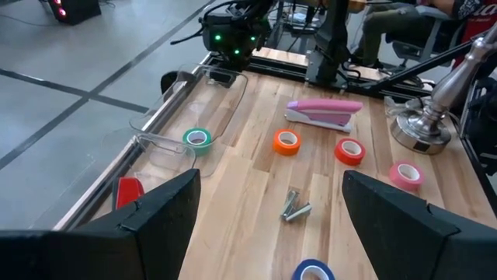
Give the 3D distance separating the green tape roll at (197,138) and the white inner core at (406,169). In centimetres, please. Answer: 45.8 cm
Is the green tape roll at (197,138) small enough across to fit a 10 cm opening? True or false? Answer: true
